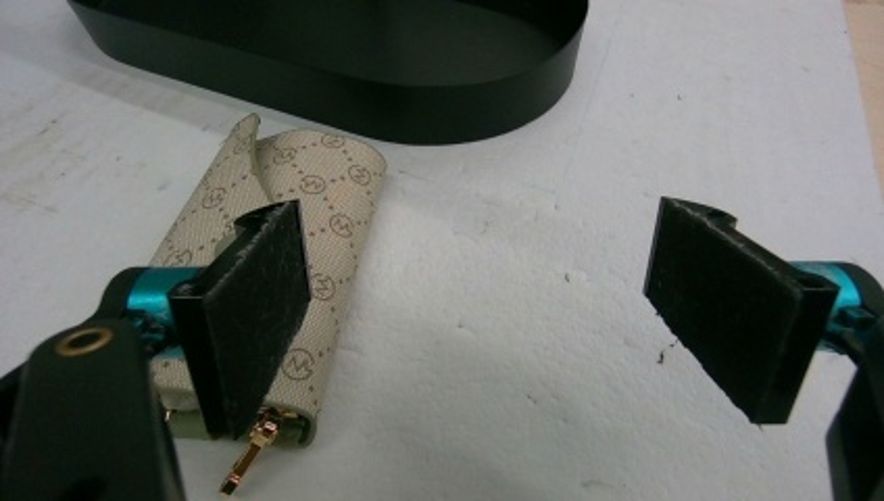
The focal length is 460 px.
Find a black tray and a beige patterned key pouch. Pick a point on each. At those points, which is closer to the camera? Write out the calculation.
Black tray: pixel (422, 72), depth ≈ 23.5 cm
Beige patterned key pouch: pixel (307, 165), depth ≈ 15.8 cm
Comparison: 15.8 < 23.5
Closer to the camera: beige patterned key pouch
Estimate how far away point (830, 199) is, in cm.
18.2
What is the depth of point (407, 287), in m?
0.159
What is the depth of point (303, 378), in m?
0.119
